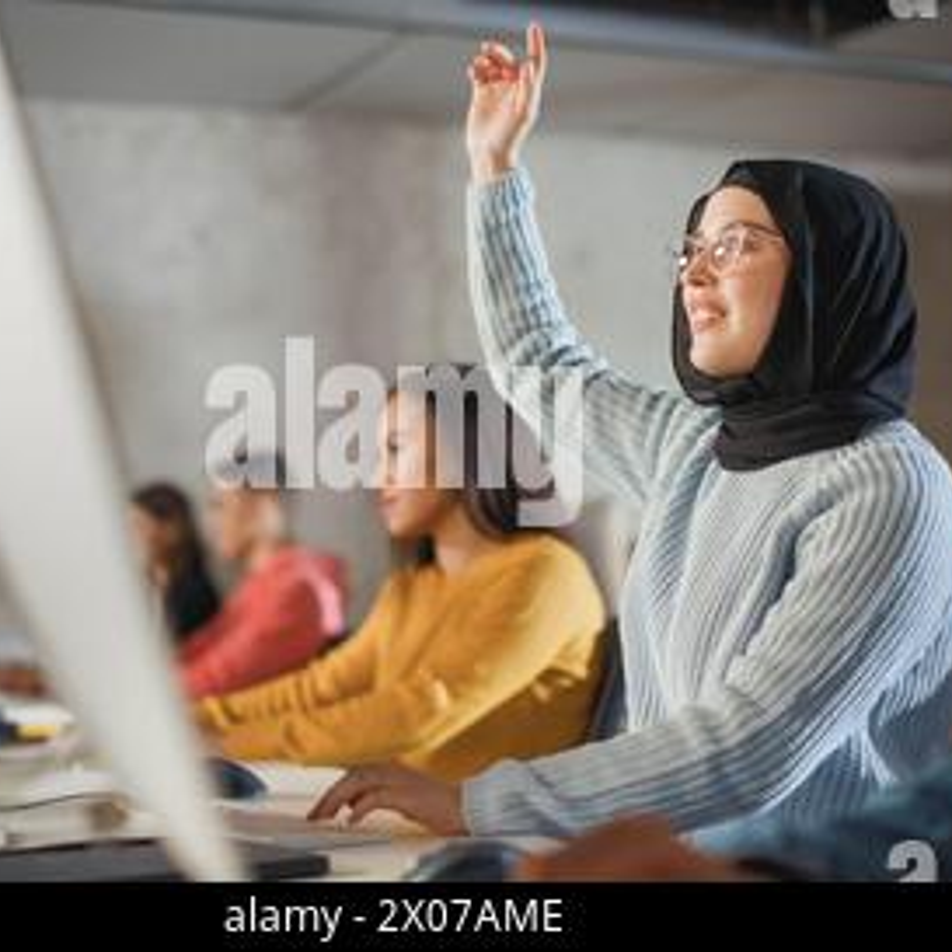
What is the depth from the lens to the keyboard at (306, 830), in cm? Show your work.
Edge pixels: (224, 818), (391, 841)
Real size across the view ≈ 12.7 cm
Size in pixels = √((391 − 224)² + (841 − 818)²) = 169 px
Focal length ≈ 1740 px
Distance = focal length × real size ÷ size in pixels = 1740 × 12.7 ÷ 169 = 130.8 cm
